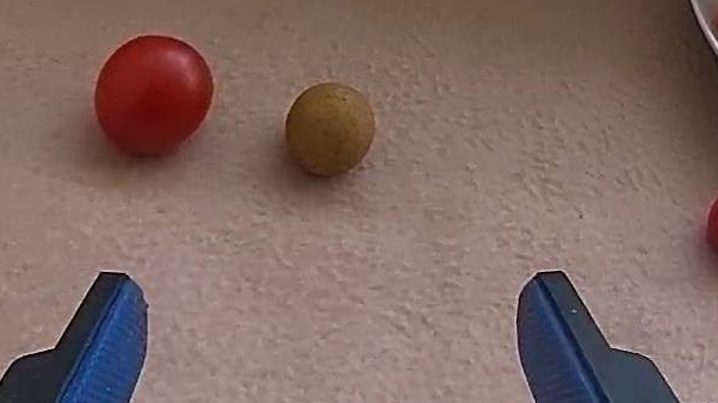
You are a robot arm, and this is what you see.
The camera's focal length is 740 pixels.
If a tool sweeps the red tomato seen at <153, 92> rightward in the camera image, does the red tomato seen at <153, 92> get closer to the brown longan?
yes
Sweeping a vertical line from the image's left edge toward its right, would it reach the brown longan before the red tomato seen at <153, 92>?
no
